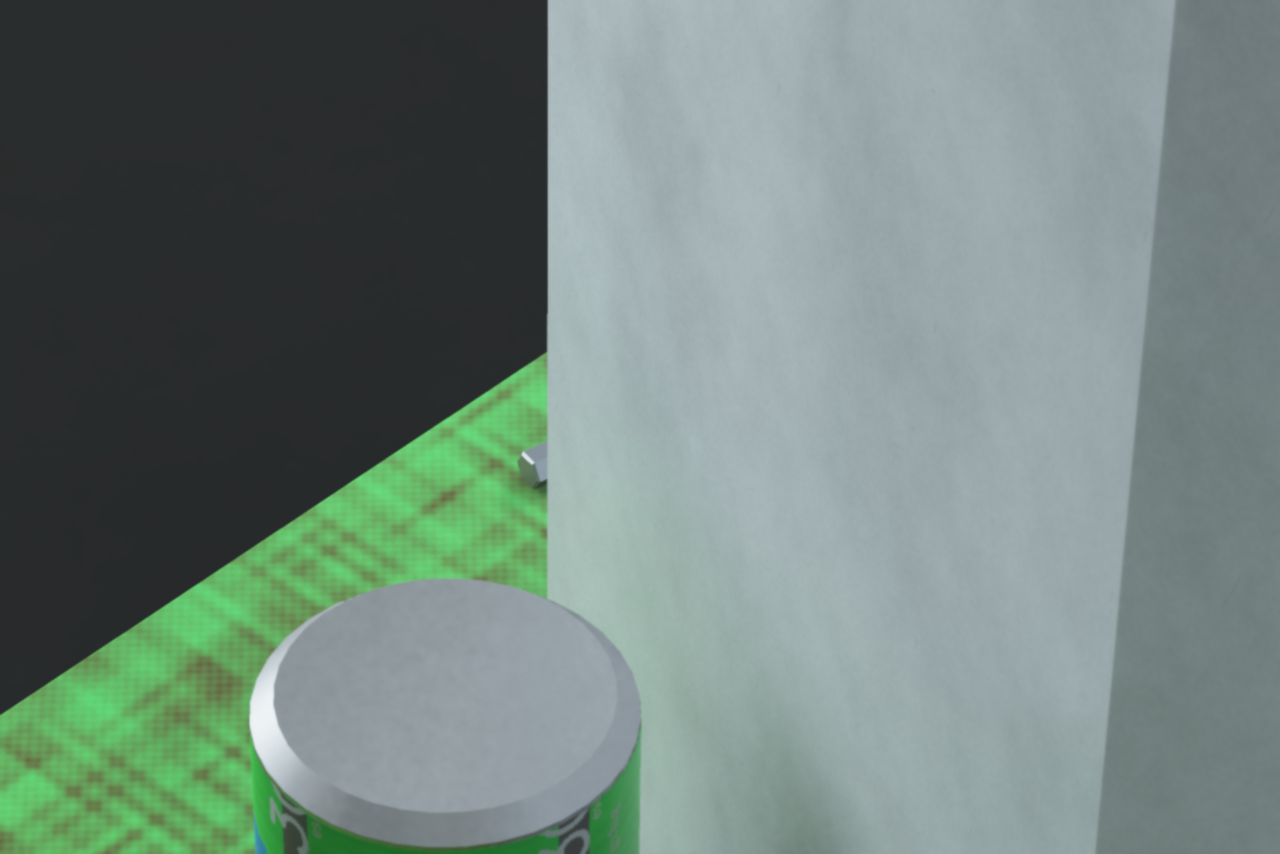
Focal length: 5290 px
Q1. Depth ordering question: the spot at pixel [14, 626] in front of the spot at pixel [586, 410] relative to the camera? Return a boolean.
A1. false

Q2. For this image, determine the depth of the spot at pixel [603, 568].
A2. roughly 99.2 centimeters

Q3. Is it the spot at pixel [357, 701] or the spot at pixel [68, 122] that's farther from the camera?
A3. the spot at pixel [68, 122]

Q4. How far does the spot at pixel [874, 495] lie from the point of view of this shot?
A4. roughly 83.0 centimeters

